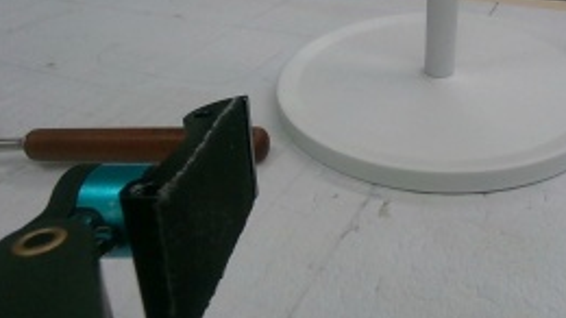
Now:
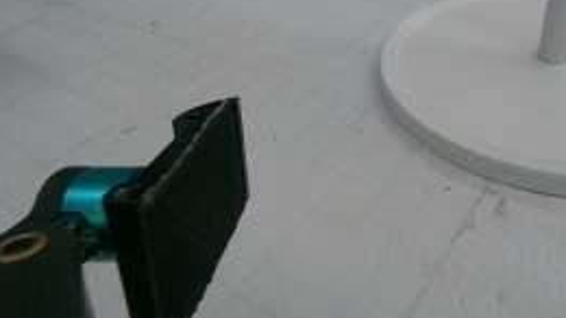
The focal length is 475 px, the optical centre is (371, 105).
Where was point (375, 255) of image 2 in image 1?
[262, 264]
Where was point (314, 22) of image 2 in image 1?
[218, 55]
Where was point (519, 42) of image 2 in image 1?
[408, 60]
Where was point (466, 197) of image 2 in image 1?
[353, 202]
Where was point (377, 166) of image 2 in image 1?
[270, 182]
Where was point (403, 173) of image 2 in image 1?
[295, 186]
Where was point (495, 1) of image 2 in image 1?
[389, 25]
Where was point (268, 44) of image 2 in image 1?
[170, 78]
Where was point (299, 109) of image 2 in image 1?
hidden
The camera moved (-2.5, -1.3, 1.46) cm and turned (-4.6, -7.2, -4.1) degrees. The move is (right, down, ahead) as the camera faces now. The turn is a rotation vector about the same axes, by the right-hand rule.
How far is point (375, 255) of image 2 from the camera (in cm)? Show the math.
Match in image 1: (262, 264)
Lens distortion: small
Corrected for the turn = (262, 264) rotated by (4.6, 7.2, 4.1) degrees = (316, 214)
Parallax in x = 316 − 375 = -59 px
Pixels from centre = 316 − 371 = -55 px
Depth = (focal length × move right − pixels from centre × move ahead) / parallax = (475 × (-2.5) − (-55) × 1.46) / (-59) = (-1187.5 − (-80.3)) / (-59) = -1107.2 / (-59) = 18.8 cm
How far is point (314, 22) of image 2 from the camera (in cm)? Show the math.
Match in image 1: (218, 55)
Lens distortion: small
Corrected for the turn = (218, 55) rotated by (4.6, 7.2, 4.1) degrees = (285, 10)
Parallax in x = 285 − 314 = -29 px
Pixels from centre = 285 − 371 = -86 px
Depth = (focal length × move right − pixels from centre × move ahead) / parallax = (475 × (-2.5) − (-86) × 1.46) / (-29) = (-1187.5 − (-125.56)) / (-29) = -1061.94 / (-29) = 36.6 cm
